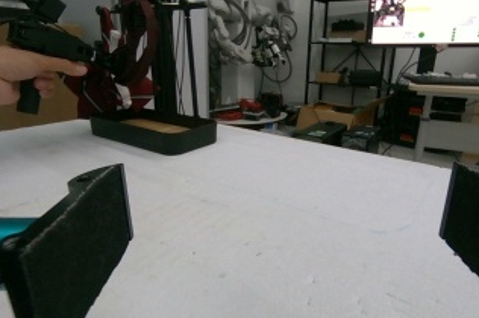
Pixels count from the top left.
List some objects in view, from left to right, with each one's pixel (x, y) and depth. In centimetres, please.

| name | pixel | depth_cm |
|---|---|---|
| black tray | [185, 134] | 43.0 |
| cardboard box | [308, 115] | 274.4 |
| cardboard box | [323, 76] | 306.1 |
| cardboard box | [356, 35] | 291.6 |

